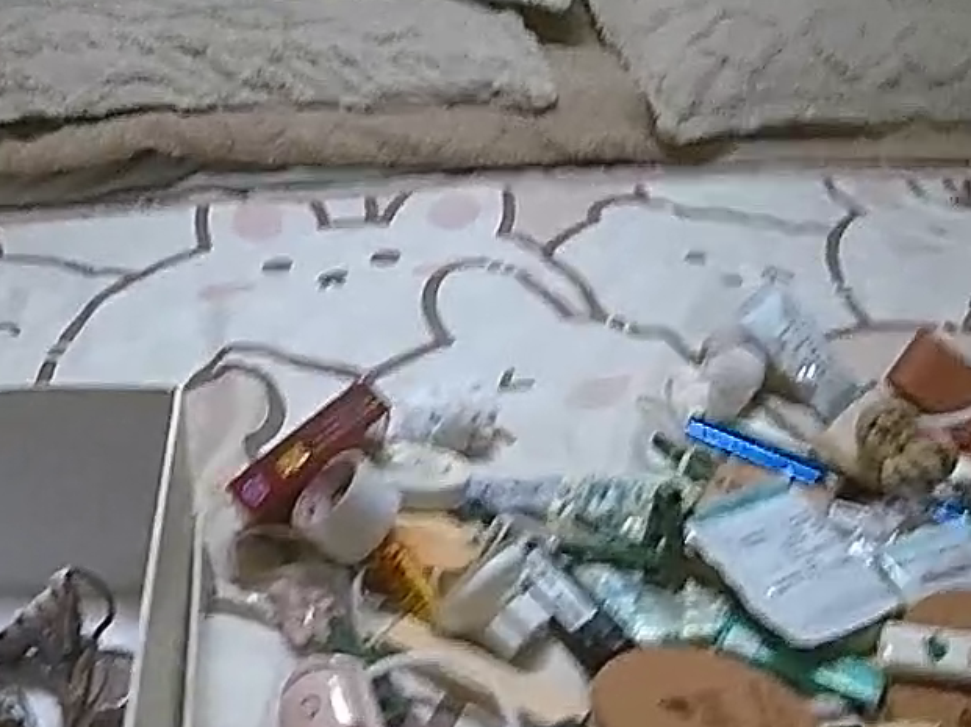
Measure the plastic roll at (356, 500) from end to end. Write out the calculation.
True size ≈ 4.5 cm
Edges: (317, 548), (381, 471)
Size in the image = √((381 - 317)² + (548 - 471)²) = 100 px
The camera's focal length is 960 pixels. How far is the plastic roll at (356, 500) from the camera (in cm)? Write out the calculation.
Depth = focal length · true size / size in the image = 960 · 4.5 / 100 = 43.2 cm
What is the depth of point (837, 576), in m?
0.400
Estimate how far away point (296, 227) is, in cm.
81.8
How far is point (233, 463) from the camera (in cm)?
55.3
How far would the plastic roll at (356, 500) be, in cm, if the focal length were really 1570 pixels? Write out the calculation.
Depth = focal length · true size / size in the image = 1570 · 4.5 / 100 = 70.7 cm
